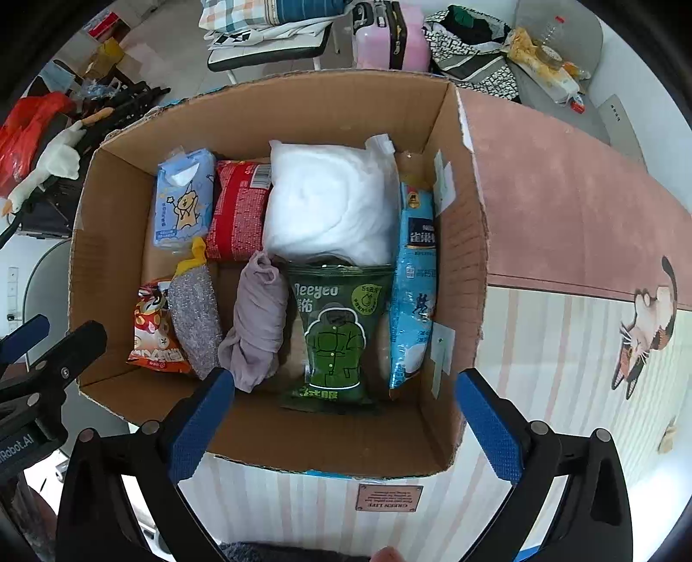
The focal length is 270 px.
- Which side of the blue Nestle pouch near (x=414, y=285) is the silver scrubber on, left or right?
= left
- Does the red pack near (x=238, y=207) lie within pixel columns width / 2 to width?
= no
